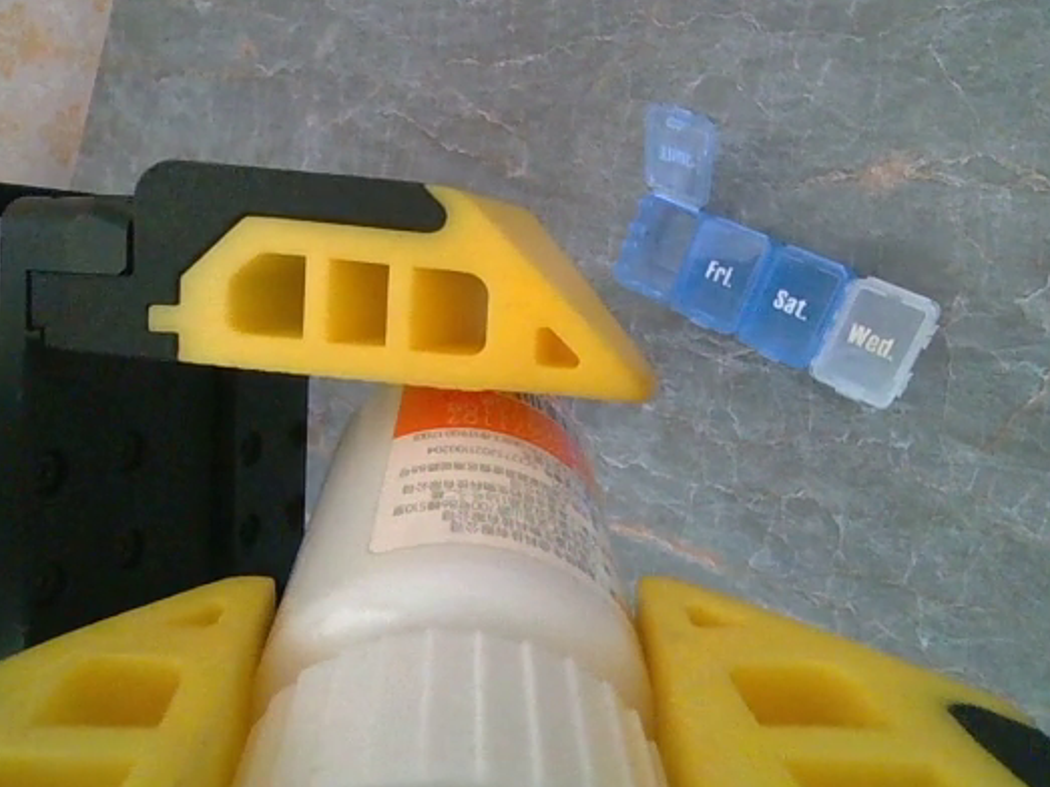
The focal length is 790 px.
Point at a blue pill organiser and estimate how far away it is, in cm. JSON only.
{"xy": [792, 302], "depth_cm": 27.9}
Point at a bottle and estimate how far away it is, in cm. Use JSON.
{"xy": [452, 659], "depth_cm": 6.9}
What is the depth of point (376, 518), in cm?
8.7
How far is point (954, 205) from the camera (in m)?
0.27
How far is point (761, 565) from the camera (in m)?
0.31
